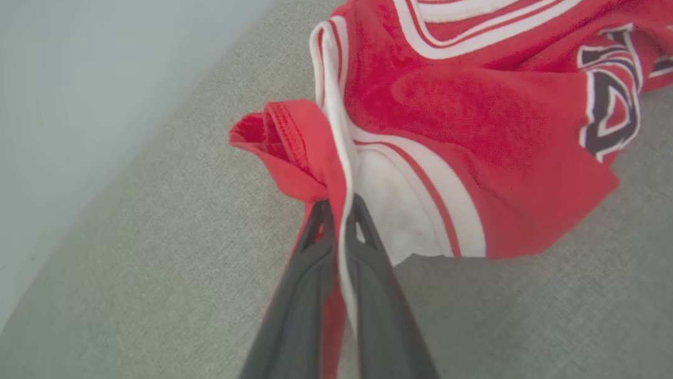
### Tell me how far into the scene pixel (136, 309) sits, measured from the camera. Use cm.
approximately 23.7 centimeters

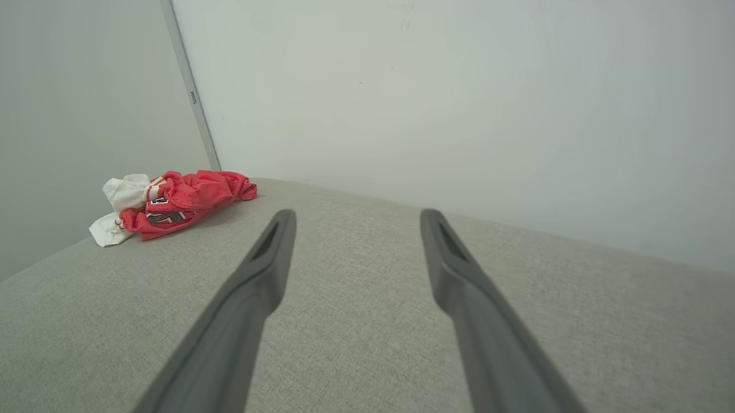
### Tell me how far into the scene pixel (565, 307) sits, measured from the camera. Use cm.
approximately 26.8 centimeters

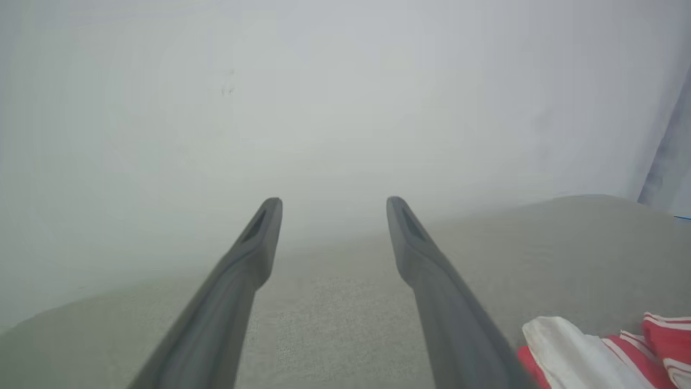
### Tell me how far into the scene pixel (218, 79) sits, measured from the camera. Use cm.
approximately 46.2 centimeters

